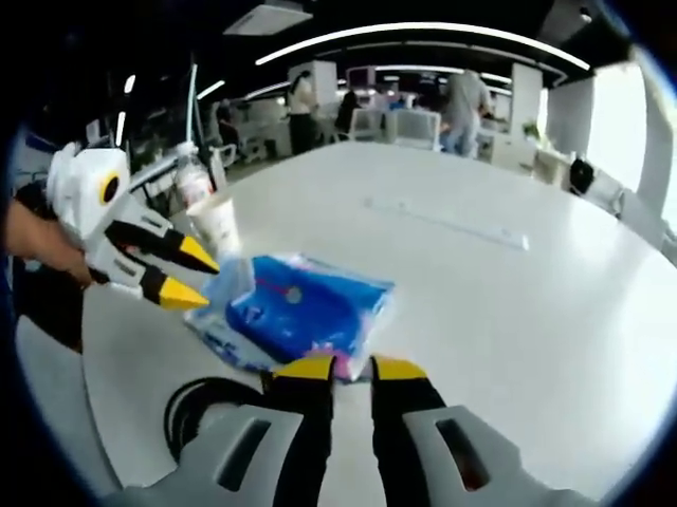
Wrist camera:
Query: Estimate the camera's range to point column 271, row 190. (in centimeters) Leave out the unit.
Result: 50.1
Query: From the camera, how far is point column 507, row 300? (in centimeters) Leave out the unit.
Result: 20.9
Query: Tell me the distance between the camera and point column 449, row 400. (in centimeters) Leave out the unit.
Result: 13.8
